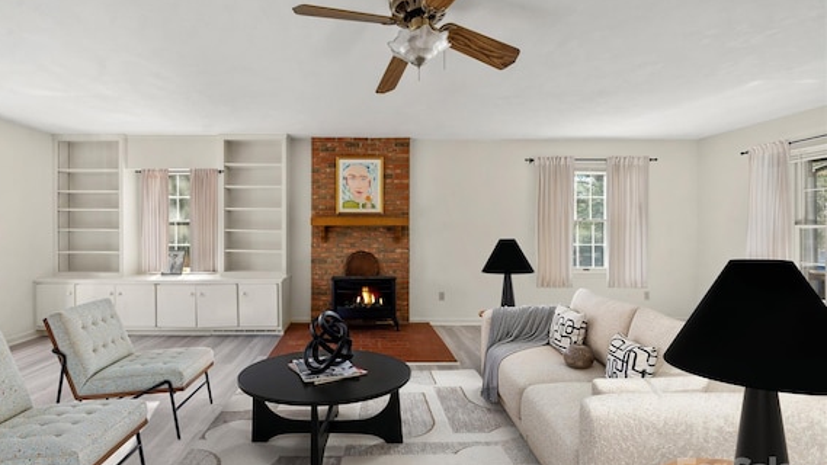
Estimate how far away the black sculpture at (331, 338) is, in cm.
271.3
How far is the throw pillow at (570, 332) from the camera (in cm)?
313.3
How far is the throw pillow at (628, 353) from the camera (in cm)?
231.2
